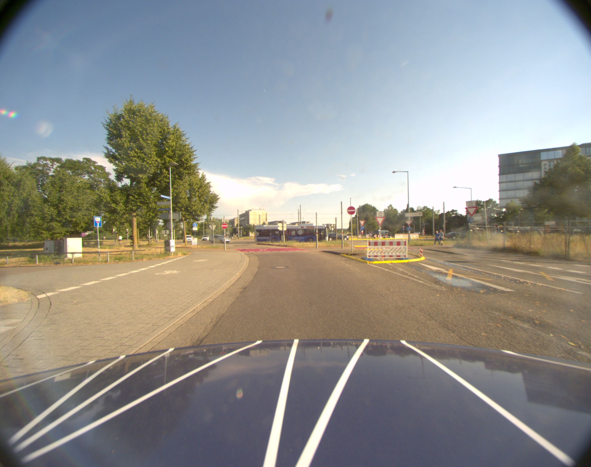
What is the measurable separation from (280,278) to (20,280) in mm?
10439

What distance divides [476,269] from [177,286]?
39.8 feet

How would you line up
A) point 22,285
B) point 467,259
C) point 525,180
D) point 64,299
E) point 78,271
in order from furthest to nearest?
point 525,180 > point 467,259 > point 78,271 > point 22,285 > point 64,299

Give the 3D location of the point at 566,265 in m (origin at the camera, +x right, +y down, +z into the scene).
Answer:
(12.63, 1.40, 9.71)

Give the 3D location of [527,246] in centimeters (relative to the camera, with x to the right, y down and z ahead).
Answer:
(1433, 66, 1291)

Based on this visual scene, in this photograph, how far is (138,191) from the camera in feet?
49.1

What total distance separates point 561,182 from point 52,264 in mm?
58769

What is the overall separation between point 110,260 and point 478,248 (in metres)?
26.8

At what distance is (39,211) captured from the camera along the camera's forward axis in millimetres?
23398

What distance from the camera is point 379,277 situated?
25.5 ft

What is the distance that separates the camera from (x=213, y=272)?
9.27 m

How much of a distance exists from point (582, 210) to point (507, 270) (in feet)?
128

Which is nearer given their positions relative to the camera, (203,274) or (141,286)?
(141,286)

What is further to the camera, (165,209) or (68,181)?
(68,181)

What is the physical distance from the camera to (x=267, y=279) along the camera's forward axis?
25.2 ft

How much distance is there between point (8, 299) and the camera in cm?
561

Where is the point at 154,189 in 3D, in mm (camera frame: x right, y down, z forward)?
(-12741, -4136, 18616)

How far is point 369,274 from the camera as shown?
841cm

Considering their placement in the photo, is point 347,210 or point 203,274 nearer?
point 203,274

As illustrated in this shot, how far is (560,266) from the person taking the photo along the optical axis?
31.6ft

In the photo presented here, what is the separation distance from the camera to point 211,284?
7133 millimetres

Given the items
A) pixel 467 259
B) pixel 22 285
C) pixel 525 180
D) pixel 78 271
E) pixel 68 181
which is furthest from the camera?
pixel 525 180

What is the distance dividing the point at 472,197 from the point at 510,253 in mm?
32259
